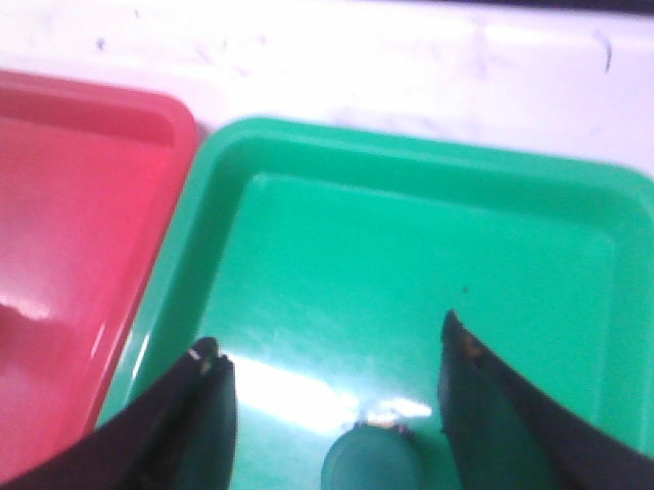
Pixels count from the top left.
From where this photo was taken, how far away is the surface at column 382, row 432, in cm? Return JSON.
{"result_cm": 19.1}

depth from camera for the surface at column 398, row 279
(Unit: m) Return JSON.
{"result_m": 0.281}

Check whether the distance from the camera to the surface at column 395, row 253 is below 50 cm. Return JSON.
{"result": true}

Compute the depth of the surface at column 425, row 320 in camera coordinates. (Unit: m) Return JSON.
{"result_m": 0.270}

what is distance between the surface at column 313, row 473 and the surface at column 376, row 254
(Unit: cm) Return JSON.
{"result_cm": 11.9}

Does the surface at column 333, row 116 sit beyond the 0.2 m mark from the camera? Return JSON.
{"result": true}

